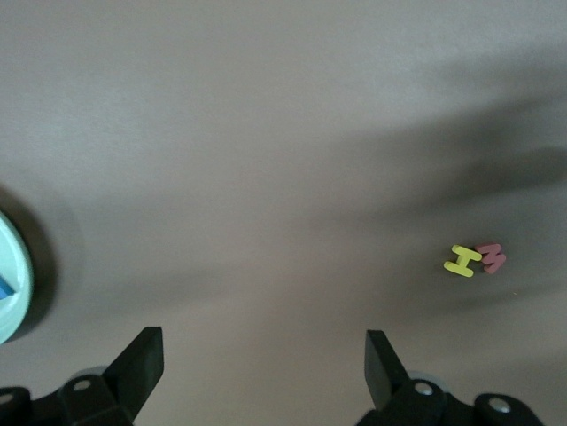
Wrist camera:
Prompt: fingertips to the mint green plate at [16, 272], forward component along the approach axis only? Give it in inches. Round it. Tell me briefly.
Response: 8 inches along the approach axis.

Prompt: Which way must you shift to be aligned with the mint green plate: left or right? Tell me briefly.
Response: Confirmed: left.

